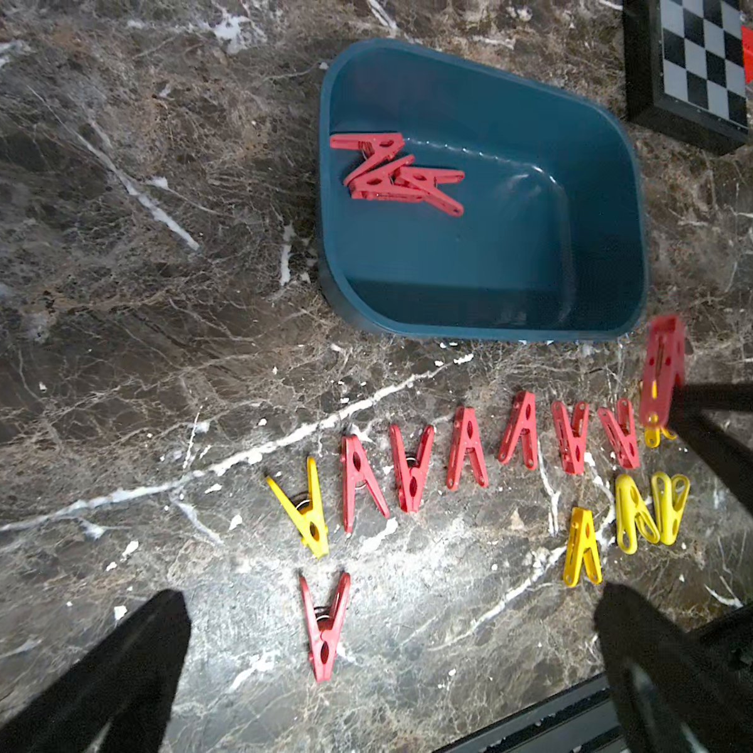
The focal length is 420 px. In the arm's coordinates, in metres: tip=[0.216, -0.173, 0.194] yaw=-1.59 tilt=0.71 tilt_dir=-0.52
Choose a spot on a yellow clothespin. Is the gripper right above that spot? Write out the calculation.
Yellow clothespin: pixel (307, 519)
Spot straight below the gripper: (277, 497)
Gap right in the image: about 0.018 m
Gap up in the image: about -0.014 m
Image right, in the arm's axes = (cos(yaw), sin(yaw)) = (cos(-1.59), sin(-1.59)) = (-0.019, -1.000)
Image up, in the arm's axes = (-sin(yaw), cos(yaw)) = (1.000, -0.019)
Move = gap right * image right + gap up * image up = 0.018 * (-0.019, -1.000) + (-0.014) * (1.000, -0.019) = (-0.014, -0.018) m
Target = tip + move = (0.216, -0.173) + (-0.014, -0.018) = (0.202, -0.191) m
Distance to move = sqrt((-0.014)^2 + (-0.018)^2) = 0.023 m
Lined up (within 0.02 m)? 0.023 >= 0.02, so no
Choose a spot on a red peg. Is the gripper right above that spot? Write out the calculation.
Red peg: pixel (467, 443)
Spot straight below the gripper: (277, 497)
Gap right in the image: about 0.131 m
Gap up in the image: about 0.028 m
Image right, in the arm's axes = (cos(yaw), sin(yaw)) = (cos(-1.59), sin(-1.59)) = (-0.019, -1.000)
Image up, in the arm's axes = (-sin(yaw), cos(yaw)) = (1.000, -0.019)
Move = gap right * image right + gap up * image up = 0.131 * (-0.019, -1.000) + 0.028 * (1.000, -0.019) = (0.026, -0.132) m
Target = tip + move = (0.216, -0.173) + (0.026, -0.132) = (0.242, -0.305) m
Distance to move = sqrt(0.026^2 + (-0.132)^2) = 0.135 m
Lined up (within 0.02 m)? 0.135 >= 0.02, so no
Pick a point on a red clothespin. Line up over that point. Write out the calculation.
Red clothespin: pixel (324, 620)
Spot straight below the gripper: (277, 497)
Gap right in the image: about 0.032 m
Gap up in the image: about -0.073 m
Image right, in the arm's axes = (cos(yaw), sin(yaw)) = (cos(-1.59), sin(-1.59)) = (-0.019, -1.000)
Image up, in the arm's axes = (-sin(yaw), cos(yaw)) = (1.000, -0.019)
Move = gap right * image right + gap up * image up = 0.032 * (-0.019, -1.000) + (-0.073) * (1.000, -0.019) = (-0.074, -0.031) m
Target = tip + move = (0.216, -0.173) + (-0.074, -0.031) = (0.142, -0.204) m
Distance to move = sqrt((-0.074)^2 + (-0.031)^2) = 0.080 m
Lined up before moving (within 0.02 m)? 0.080 >= 0.02, so no
